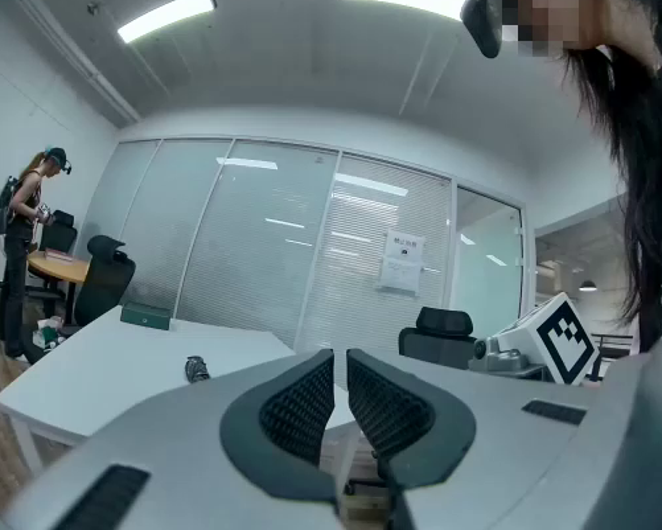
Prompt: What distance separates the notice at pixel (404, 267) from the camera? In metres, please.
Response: Relative to the camera, the notice at pixel (404, 267) sits at a depth of 1.51 m.

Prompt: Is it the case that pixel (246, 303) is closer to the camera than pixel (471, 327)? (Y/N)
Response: N

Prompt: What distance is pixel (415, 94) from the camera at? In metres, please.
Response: Pixel (415, 94) has a depth from the camera of 1.69 m.

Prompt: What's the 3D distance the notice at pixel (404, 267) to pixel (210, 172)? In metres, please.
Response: The Euclidean distance from the notice at pixel (404, 267) to pixel (210, 172) measures 1.94 m.

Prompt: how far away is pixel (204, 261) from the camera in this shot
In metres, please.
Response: The camera sees pixel (204, 261) at a depth of 1.51 m.

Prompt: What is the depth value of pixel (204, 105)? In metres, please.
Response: The camera sees pixel (204, 105) at a depth of 1.70 m.

